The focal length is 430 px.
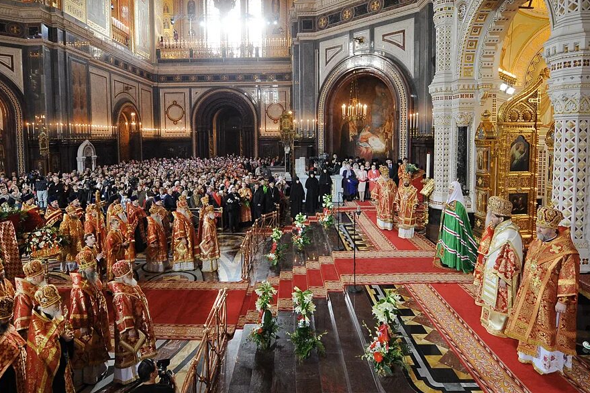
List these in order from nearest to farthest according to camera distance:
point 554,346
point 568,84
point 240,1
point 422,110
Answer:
point 554,346 < point 568,84 < point 422,110 < point 240,1

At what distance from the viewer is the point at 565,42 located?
5.80 m

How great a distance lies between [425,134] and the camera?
16.8 m

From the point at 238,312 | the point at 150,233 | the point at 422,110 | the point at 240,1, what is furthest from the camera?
the point at 240,1

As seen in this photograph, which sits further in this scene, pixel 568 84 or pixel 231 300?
pixel 231 300

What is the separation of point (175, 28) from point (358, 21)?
1989cm

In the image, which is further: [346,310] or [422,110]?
[422,110]

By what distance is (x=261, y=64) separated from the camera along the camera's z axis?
32.1 m

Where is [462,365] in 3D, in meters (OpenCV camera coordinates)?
(1.82, 1.84, 4.75)

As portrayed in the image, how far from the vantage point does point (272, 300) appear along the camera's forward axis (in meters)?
7.12

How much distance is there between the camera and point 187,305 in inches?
303

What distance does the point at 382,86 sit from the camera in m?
21.1

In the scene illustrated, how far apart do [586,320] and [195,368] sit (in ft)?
16.0

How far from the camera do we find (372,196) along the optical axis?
15.1 meters

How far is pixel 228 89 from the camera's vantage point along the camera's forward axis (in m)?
32.2

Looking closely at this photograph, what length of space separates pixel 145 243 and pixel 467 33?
29.5ft

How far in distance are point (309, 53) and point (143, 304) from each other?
1905 centimetres

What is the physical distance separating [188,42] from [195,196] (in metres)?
23.4

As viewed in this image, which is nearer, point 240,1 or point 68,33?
point 68,33

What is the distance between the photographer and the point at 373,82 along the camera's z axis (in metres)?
21.4

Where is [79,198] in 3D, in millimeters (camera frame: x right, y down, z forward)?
(-6852, 55, 13442)

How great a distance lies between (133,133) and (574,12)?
89.1 ft

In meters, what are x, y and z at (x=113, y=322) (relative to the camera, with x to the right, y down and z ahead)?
(-2.28, 1.58, 5.32)
